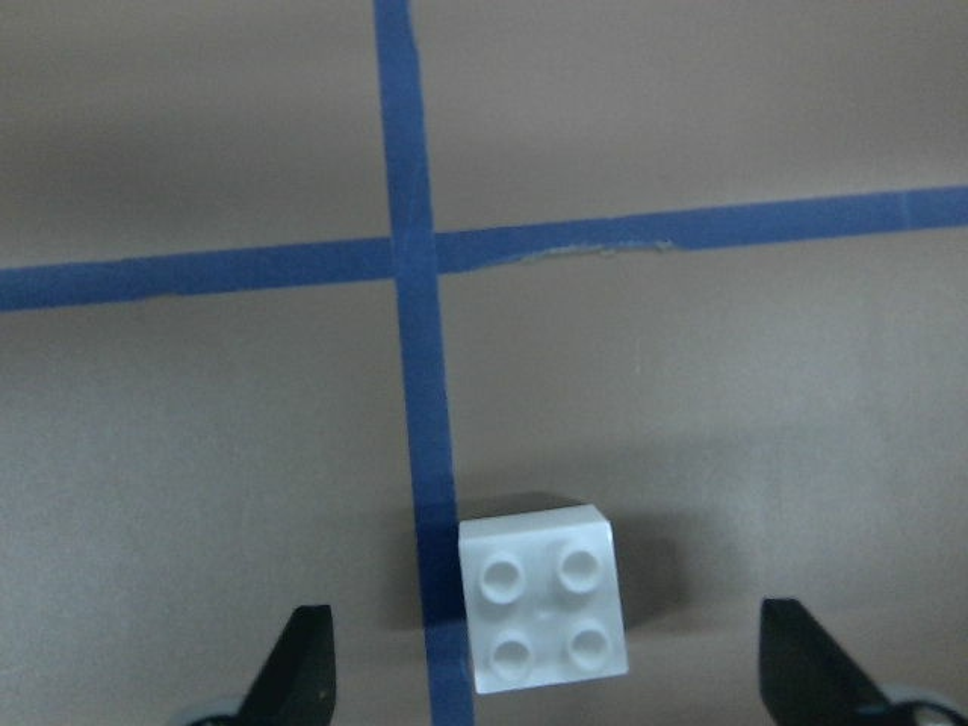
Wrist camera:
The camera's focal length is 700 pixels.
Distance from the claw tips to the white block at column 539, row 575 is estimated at 1.9 centimetres.
